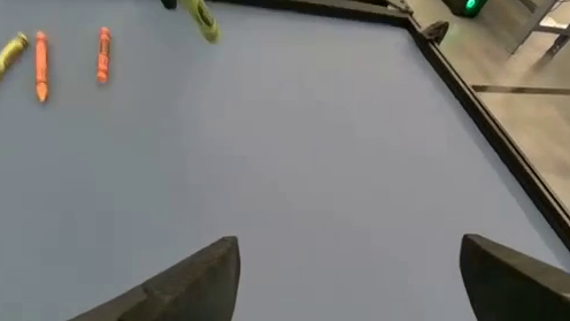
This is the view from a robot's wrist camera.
1. Horizontal alignment with the orange crayon @ 102,63 requires moving which way, left or right? Tell me briefly.
Left, that's it.
2. In image space from the wrist cam, does the gripper go up or down toward the orange crayon @ 102,63? Tell me briefly.
I'd say up.
3. Tell me how much farther the gripper must advance to line up with the orange crayon @ 102,63. I need it in centimeters. Tell me briefly.
Still 28.4 centimetres.
